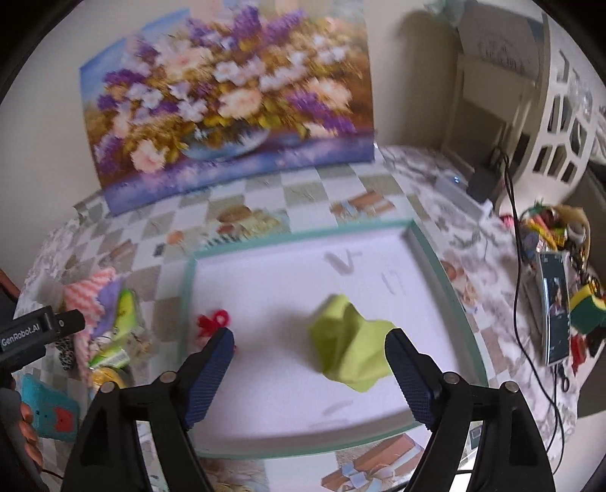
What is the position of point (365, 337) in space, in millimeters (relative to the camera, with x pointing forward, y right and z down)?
(193, 51, 62)

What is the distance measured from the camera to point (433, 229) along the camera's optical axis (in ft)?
1.020

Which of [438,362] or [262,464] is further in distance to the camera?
[438,362]

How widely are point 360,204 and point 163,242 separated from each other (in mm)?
319

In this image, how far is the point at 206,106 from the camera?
0.308 m

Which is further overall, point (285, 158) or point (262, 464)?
point (285, 158)

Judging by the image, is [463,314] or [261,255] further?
[261,255]

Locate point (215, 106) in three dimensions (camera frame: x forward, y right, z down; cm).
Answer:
(31.2, -15.9, -27.8)

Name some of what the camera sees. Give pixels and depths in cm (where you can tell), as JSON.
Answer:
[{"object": "phone", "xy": [555, 314]}, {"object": "flower painting", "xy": [227, 95], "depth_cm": 30.4}, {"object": "green cloth", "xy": [349, 348], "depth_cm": 18.6}, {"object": "white tray", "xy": [265, 288], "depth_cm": 26.4}]

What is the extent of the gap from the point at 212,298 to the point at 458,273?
1.037ft

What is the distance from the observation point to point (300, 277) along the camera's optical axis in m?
0.272

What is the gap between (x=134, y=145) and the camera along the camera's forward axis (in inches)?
12.31

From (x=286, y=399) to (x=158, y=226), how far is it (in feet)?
1.139

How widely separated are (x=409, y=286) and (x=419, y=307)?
3.0 cm

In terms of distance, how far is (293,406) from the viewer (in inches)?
7.44

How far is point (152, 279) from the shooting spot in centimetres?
28.3

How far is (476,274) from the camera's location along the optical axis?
0.856 ft

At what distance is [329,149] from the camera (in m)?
0.393
